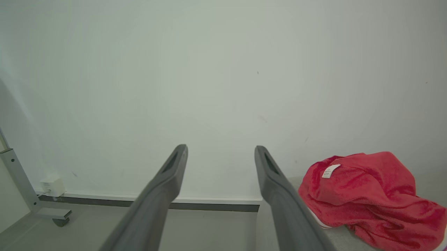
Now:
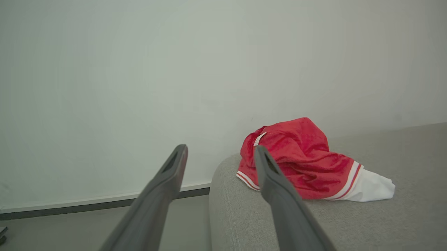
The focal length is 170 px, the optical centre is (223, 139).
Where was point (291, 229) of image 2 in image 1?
on the gripper
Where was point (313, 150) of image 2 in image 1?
[396, 193]
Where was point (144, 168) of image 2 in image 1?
[191, 176]
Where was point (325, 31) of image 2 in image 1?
[403, 50]
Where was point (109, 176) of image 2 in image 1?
hidden
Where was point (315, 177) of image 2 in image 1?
[401, 227]
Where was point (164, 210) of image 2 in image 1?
on the gripper
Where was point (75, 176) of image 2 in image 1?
[130, 174]
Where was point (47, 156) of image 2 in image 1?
[111, 154]
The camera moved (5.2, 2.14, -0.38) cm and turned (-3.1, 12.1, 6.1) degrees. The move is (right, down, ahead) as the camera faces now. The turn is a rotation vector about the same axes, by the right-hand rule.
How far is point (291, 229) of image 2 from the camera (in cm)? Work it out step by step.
In image 1: it moves with the camera, so can't triangulate
Depth ≈ 6.0 cm
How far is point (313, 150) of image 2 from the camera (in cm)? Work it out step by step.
In image 1: (396, 193)
Lens distortion: too large to triangulate
Depth ≈ 30.6 cm
